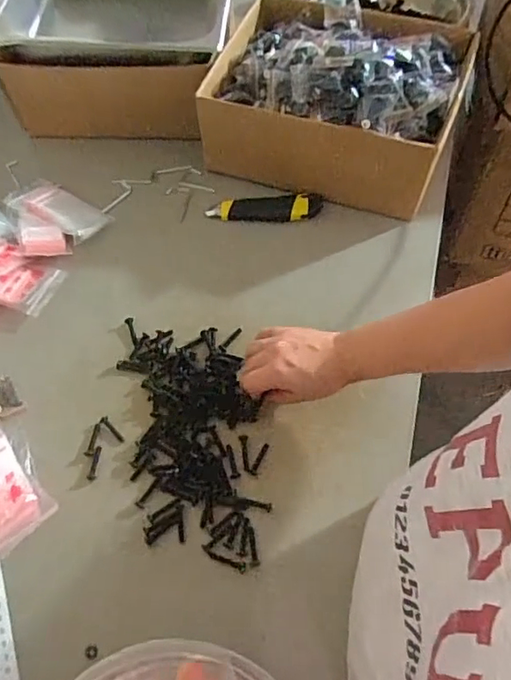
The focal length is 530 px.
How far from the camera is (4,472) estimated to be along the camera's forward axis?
573 millimetres

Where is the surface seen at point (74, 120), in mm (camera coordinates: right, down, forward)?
(-277, -335, 803)

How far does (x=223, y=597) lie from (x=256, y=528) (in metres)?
0.071

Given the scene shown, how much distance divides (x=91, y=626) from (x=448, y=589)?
358 millimetres

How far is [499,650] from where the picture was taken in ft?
0.777

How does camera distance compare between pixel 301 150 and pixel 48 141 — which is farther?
pixel 48 141

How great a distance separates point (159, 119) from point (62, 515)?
1.892 feet

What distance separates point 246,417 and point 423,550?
29.2 cm

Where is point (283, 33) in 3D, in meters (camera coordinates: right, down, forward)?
(0.039, -0.437, 0.755)

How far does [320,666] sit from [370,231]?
1.670ft

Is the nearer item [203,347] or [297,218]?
[203,347]

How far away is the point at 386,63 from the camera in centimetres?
66.0

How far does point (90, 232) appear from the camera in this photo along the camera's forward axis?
73.2 cm

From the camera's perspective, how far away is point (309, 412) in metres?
0.604

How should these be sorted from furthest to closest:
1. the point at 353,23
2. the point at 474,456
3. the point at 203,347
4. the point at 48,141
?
the point at 48,141
the point at 353,23
the point at 203,347
the point at 474,456

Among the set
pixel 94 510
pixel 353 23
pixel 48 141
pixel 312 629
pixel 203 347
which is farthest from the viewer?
pixel 48 141

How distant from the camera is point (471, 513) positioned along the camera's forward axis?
295 mm

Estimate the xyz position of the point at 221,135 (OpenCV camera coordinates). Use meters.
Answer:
(-0.048, -0.277, 0.720)

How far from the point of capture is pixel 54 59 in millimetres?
721

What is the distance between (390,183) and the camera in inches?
27.57

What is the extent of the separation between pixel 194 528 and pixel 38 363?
27.9 centimetres

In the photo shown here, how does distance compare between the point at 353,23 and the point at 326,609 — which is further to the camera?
the point at 353,23

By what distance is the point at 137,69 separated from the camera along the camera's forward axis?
72.1 cm
